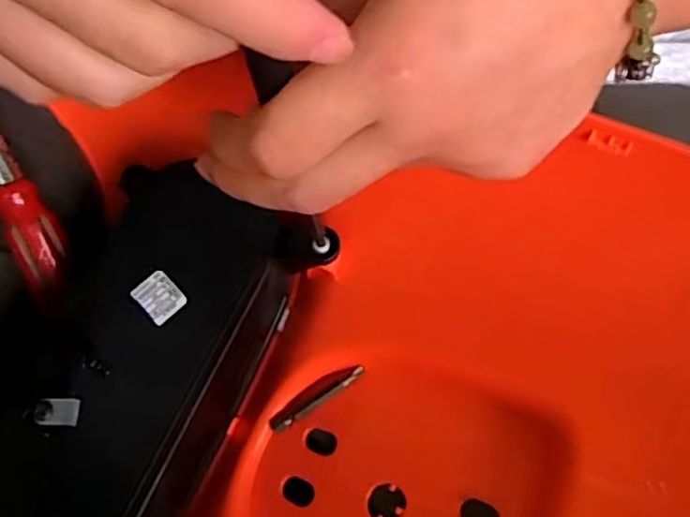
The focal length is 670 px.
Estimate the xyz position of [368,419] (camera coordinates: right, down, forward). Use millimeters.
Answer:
(10, 70, 293)

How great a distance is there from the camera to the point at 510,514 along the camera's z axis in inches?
10.01

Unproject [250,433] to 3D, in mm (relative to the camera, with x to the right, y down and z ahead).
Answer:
(-43, 80, 308)

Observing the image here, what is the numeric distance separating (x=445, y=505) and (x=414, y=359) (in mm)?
59

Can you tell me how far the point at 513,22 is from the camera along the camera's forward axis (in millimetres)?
177

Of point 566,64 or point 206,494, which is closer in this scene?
point 566,64

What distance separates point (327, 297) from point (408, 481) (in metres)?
0.086

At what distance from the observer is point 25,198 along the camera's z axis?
313 mm

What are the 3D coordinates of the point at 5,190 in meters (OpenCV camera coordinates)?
(-0.158, -0.032, 0.312)

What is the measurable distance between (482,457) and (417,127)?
0.144 m

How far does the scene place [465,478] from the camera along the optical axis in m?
0.267

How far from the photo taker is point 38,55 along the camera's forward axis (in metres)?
0.158

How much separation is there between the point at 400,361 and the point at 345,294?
38 mm

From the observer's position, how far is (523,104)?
0.193 meters

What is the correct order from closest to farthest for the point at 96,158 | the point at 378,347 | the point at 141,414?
1. the point at 141,414
2. the point at 378,347
3. the point at 96,158

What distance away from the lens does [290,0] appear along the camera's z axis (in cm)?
14.7

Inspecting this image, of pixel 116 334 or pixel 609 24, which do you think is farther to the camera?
pixel 116 334

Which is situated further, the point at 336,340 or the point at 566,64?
the point at 336,340

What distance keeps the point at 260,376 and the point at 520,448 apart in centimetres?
12.6

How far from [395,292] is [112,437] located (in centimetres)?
12.6

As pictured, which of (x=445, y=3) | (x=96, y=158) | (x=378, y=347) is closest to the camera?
(x=445, y=3)

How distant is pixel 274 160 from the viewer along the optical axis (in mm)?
187

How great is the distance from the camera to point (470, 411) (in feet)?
0.890
